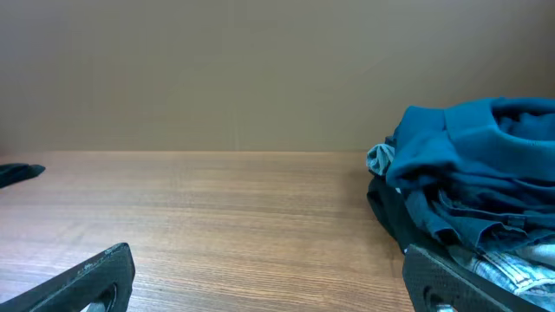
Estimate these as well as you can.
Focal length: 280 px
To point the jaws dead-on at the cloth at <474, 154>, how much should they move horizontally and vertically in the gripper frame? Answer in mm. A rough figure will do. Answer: right: 208 mm, down: 50 mm
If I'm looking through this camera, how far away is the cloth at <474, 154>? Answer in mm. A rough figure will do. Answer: approx. 292 mm
